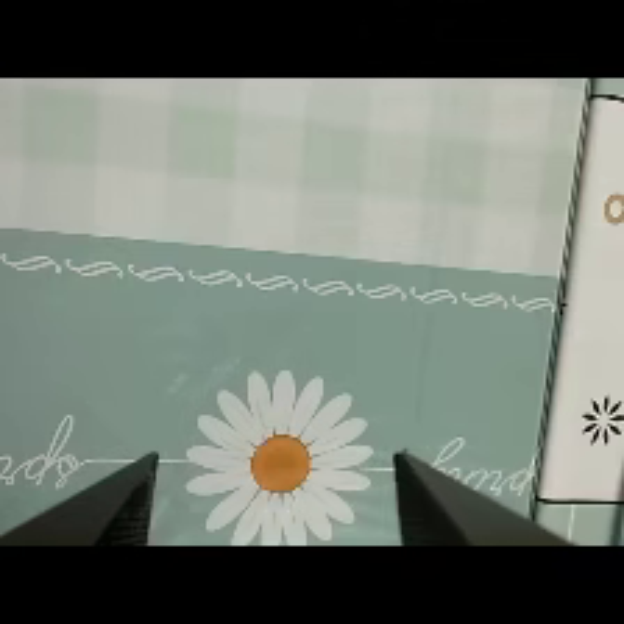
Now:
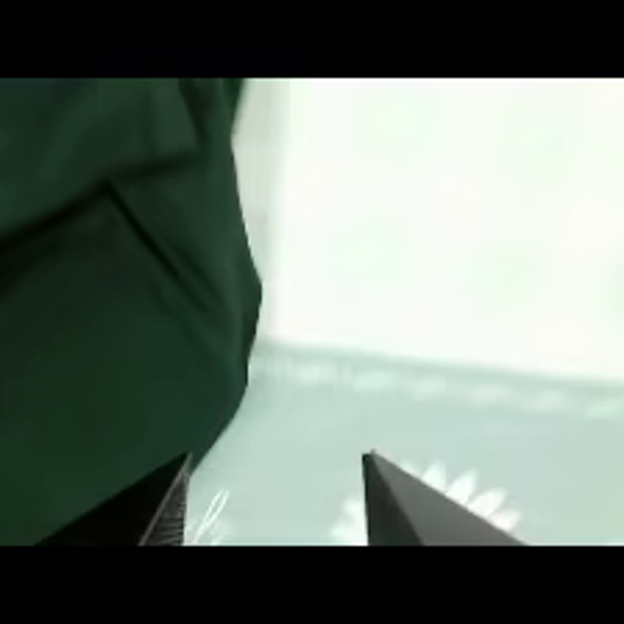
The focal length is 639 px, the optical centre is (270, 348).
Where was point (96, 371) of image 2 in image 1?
out of view
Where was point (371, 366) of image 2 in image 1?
[207, 259]
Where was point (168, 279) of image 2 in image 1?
out of view
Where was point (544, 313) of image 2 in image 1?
[364, 197]
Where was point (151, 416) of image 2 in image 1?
out of view
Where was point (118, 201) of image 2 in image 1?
out of view
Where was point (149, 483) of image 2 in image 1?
on the gripper
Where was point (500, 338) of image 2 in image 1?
[327, 224]
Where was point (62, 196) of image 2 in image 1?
out of view
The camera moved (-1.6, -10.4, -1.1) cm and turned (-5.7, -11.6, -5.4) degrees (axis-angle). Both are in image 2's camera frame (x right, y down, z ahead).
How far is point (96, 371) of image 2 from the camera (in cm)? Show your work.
Same point in image 1: out of view, so can't triangulate
Depth ≈ 34.6 cm
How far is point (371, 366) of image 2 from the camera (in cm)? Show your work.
Same point in image 1: (207, 259)
Lens distortion: small
Without the rotation = (207, 259) rotated by (5.7, 11.6, 5.4) degrees = (349, 193)
Disparity in y = 193 − 366 = -173 px
Pixels from centre = 193 − 348 = -155 px
Depth = (focal length × move down − pixels from centre × move ahead) / disparity = (639 × (-10.4) − (-155) × (-1.1)) / (-173) = (-6645.6 − 170.5) / (-173) = -6816.1 / (-173) = 39.4 cm
